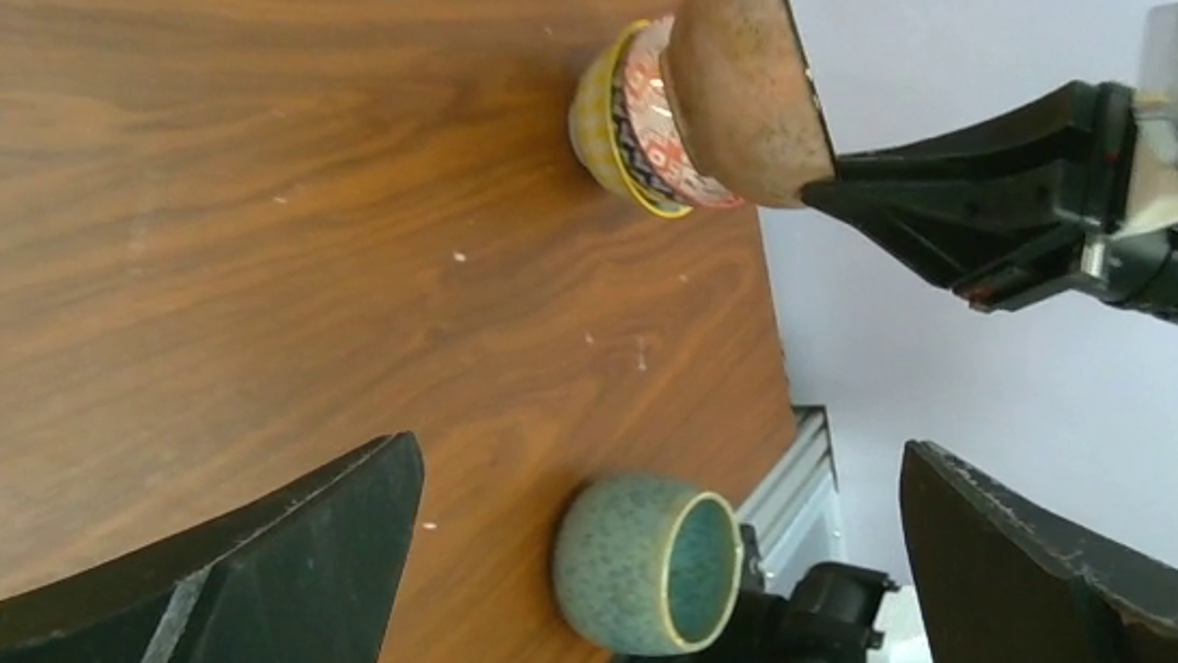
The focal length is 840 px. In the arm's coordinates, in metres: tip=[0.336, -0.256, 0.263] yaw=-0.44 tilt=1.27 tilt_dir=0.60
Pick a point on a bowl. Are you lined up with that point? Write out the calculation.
Bowl: at (591, 110)
Where the gripper would land if lowered straight down: (23, 437)
Gap right in the image ≈ 0.250 m
Gap up in the image ≈ 0.187 m
Image right, in the arm's axes = (cos(yaw), sin(yaw)) = (cos(-0.44), sin(-0.44)) = (0.905, -0.426)
Image up, in the arm's axes = (-sin(yaw), cos(yaw)) = (0.426, 0.905)
Move = gap right × image right + gap up × image up = 0.250 × (0.905, -0.426) + 0.187 × (0.426, 0.905) = (0.306, 0.063) m
New position = tip + move = (0.336, -0.256) + (0.306, 0.063) = (0.642, -0.193) m
Length of the move = √(0.306² + 0.063²) = 0.312 m
Lined up (within 0.02 m)? 0.312 ≥ 0.02, so no
